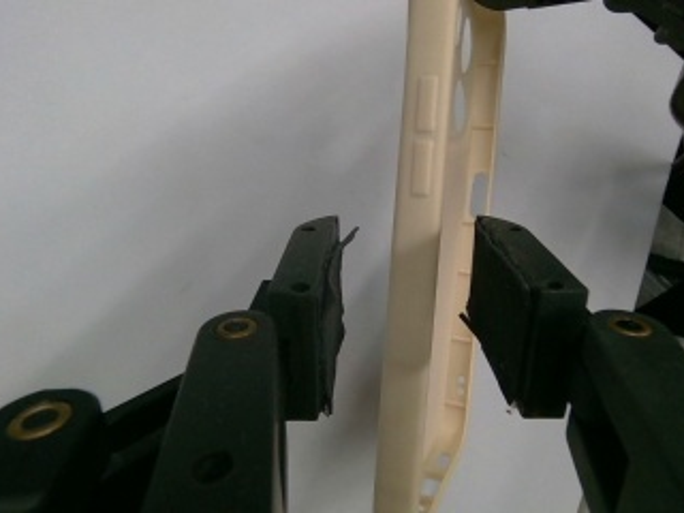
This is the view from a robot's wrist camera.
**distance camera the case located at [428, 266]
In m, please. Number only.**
0.092

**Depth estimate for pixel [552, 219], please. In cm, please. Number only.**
27.3

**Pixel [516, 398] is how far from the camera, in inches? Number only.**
3.1

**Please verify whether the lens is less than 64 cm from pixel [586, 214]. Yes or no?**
yes

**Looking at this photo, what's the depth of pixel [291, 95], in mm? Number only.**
236

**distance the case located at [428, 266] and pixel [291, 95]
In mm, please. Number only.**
171

